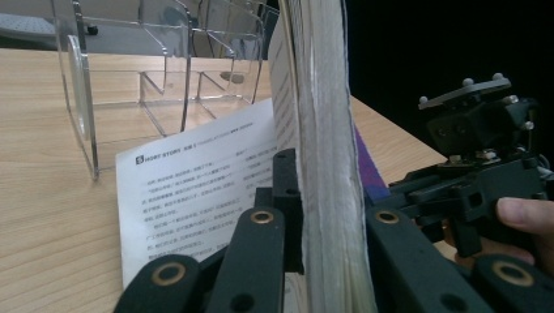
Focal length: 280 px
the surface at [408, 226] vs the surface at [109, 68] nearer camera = The surface at [408, 226]
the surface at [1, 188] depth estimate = 21.4cm
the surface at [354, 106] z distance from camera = 57.8cm
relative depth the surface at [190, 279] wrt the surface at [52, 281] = -11.7cm
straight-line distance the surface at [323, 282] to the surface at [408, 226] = 2.5cm
